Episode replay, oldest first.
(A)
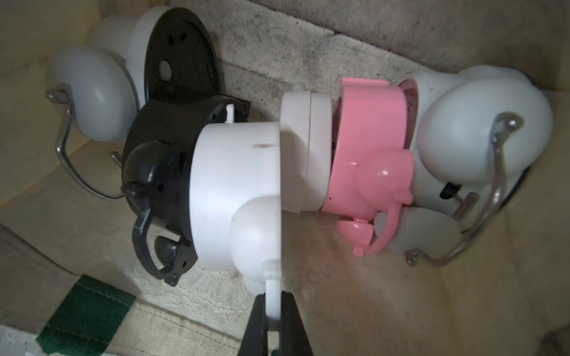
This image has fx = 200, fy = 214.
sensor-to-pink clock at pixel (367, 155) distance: 12.1 cm.
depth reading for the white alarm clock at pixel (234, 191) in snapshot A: 8.1 cm.
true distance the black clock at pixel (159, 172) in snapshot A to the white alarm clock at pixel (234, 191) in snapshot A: 3.4 cm.
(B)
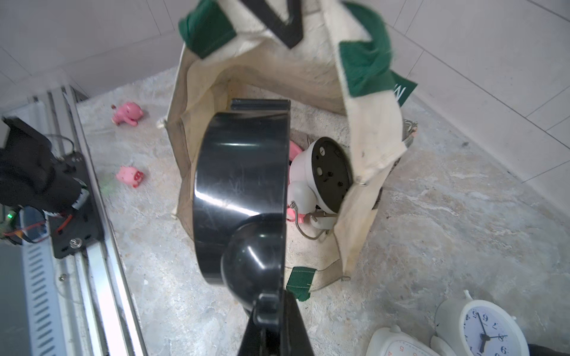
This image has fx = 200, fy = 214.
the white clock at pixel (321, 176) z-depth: 29.7 cm.
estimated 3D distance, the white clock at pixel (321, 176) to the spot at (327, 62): 14.9 cm.
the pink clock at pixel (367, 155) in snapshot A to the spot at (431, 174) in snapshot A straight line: 3.6 cm.
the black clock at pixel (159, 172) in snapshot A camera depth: 8.5 cm.
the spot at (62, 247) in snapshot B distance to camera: 32.6 cm.
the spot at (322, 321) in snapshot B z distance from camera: 30.1 cm.
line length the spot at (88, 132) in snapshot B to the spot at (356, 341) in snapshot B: 64.9 cm.
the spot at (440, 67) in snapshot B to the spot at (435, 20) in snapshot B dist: 9.1 cm.
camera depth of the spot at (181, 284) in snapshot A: 16.3 cm.
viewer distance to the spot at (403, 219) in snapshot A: 11.8 cm.
